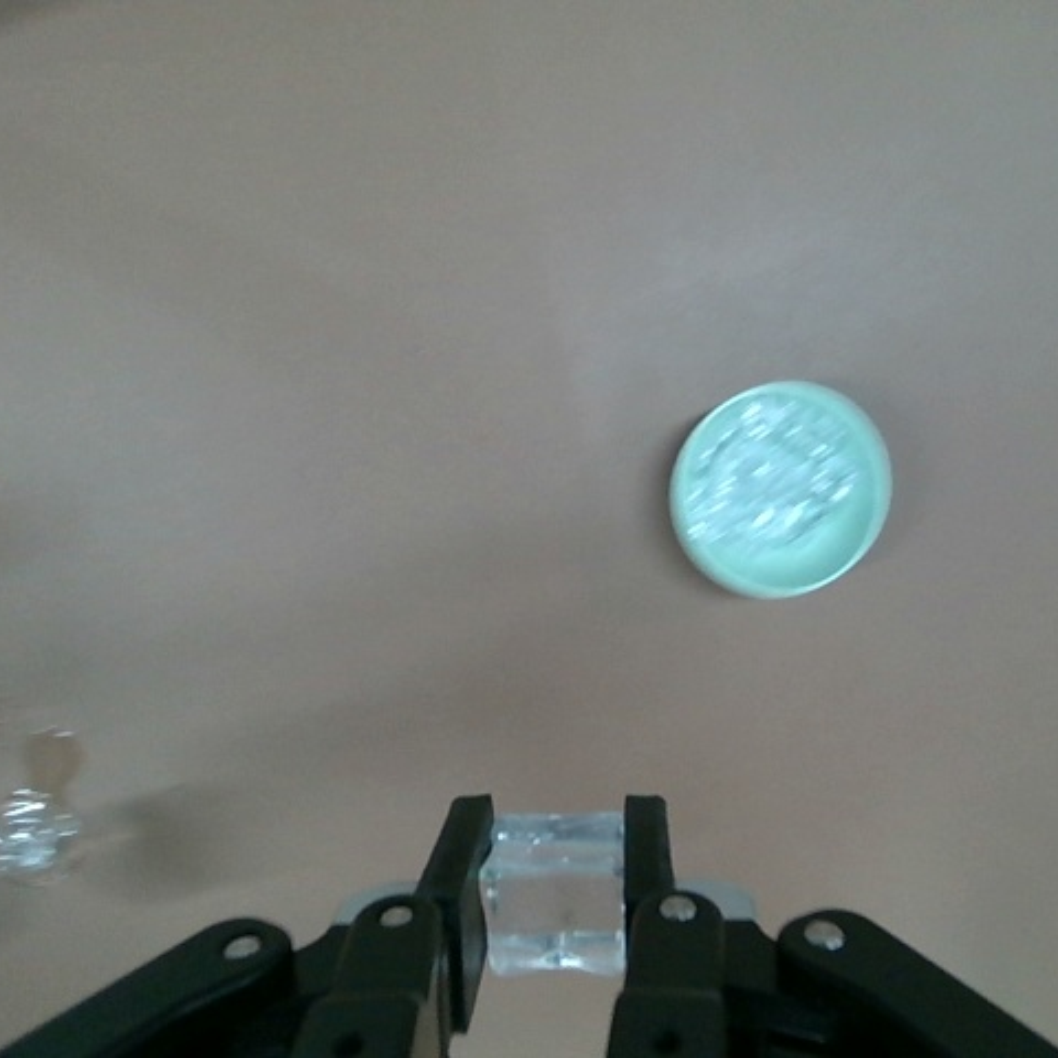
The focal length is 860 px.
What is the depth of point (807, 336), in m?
0.578
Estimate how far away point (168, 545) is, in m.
0.600
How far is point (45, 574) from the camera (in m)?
0.603
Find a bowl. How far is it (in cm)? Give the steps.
Pixel: (783, 492)
Edge pixels: (668, 490), (891, 490)
Apparent span = 891 - 668 = 223 px
Physical span: about 14.2 cm
Depth = focal length * physical span / apparent span = 860 * 14.2 / 223 = 54.8 cm
